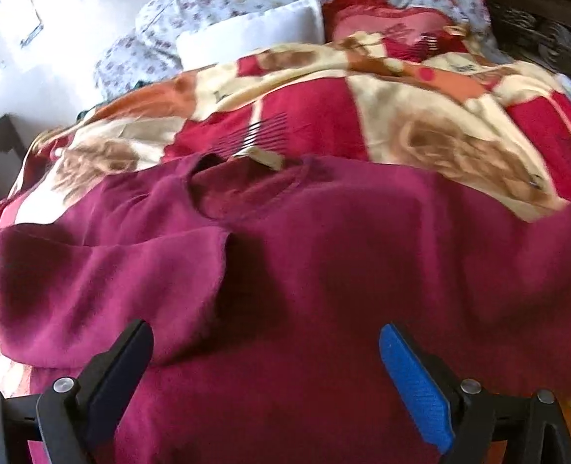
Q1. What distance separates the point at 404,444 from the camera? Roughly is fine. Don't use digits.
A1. eleven centimetres

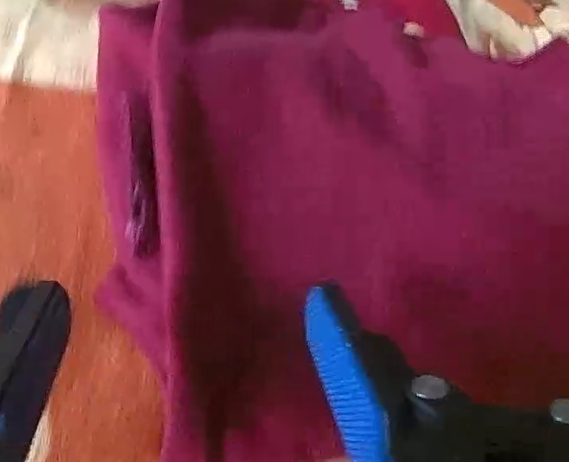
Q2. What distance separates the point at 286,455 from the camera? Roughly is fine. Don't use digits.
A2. sixteen centimetres

